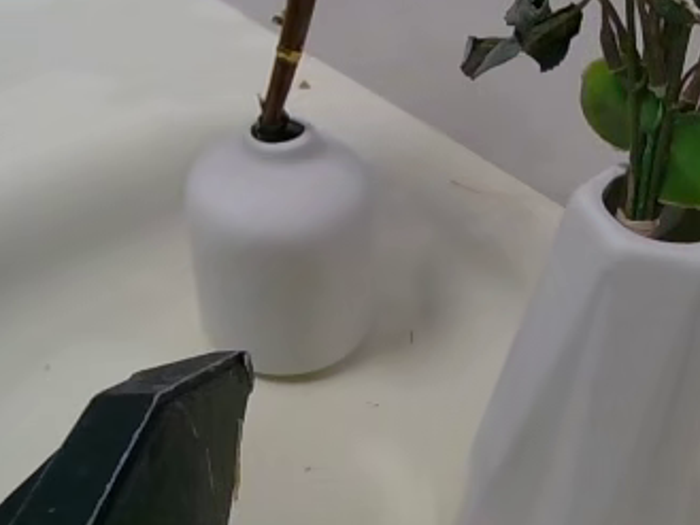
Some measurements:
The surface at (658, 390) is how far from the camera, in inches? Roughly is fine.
8
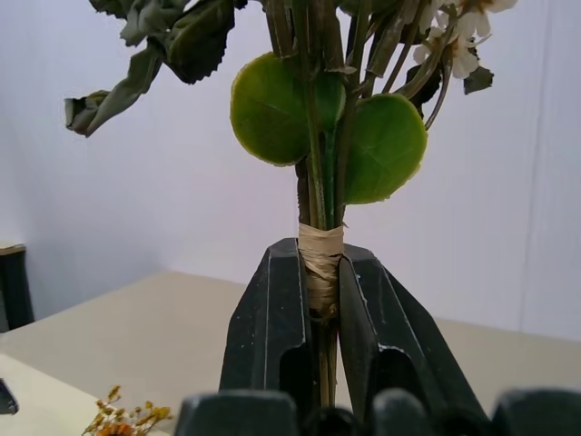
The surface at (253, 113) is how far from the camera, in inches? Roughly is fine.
3
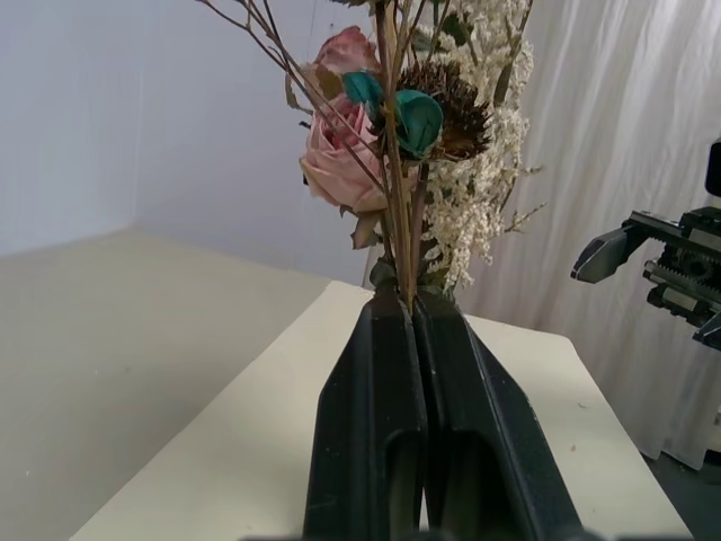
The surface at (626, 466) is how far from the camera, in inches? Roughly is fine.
16
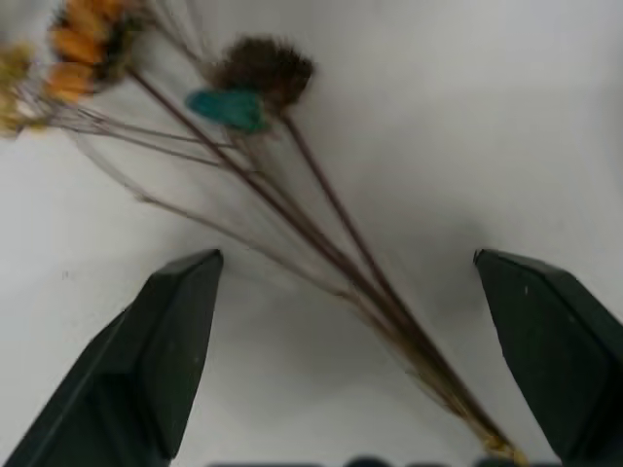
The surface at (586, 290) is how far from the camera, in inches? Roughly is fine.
3
